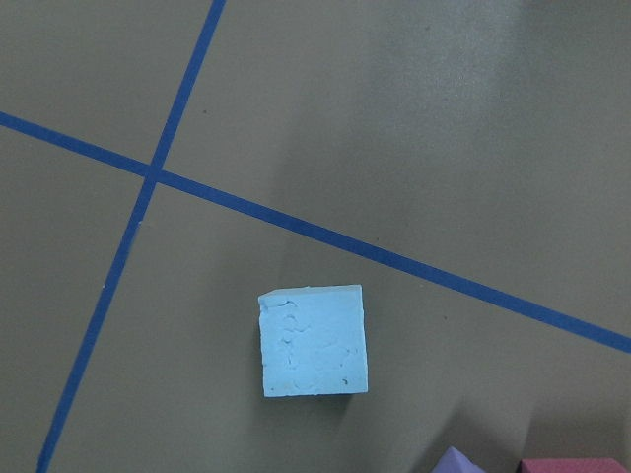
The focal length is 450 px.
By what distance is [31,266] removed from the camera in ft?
1.120

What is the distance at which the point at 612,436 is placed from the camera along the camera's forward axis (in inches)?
11.60

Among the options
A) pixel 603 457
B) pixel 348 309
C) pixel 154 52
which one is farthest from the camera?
pixel 154 52

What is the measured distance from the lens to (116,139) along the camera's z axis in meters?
0.340

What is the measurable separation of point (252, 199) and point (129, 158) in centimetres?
9.9

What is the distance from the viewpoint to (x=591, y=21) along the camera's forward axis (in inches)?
12.14

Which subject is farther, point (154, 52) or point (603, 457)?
point (154, 52)

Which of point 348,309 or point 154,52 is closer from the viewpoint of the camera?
point 348,309

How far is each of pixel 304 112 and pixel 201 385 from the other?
0.686 feet

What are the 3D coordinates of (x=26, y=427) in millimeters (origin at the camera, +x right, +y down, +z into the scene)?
(-215, 143, 336)

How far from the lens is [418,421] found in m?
0.308

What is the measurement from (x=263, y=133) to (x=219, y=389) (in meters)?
0.187

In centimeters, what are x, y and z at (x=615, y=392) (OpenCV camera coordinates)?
(19.6, 10.3, 29.6)

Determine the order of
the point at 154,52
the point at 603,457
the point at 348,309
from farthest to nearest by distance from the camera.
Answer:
the point at 154,52
the point at 603,457
the point at 348,309

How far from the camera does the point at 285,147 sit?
328 mm

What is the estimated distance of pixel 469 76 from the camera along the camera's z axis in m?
0.316

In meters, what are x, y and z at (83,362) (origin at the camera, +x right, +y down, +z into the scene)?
(-0.172, 0.094, 0.336)

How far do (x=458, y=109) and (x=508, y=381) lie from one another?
0.616 feet

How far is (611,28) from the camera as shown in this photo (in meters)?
0.307

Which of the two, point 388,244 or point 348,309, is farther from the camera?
point 388,244

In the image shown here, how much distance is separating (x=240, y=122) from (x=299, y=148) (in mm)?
48

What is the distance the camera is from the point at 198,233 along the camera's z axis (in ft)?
1.087
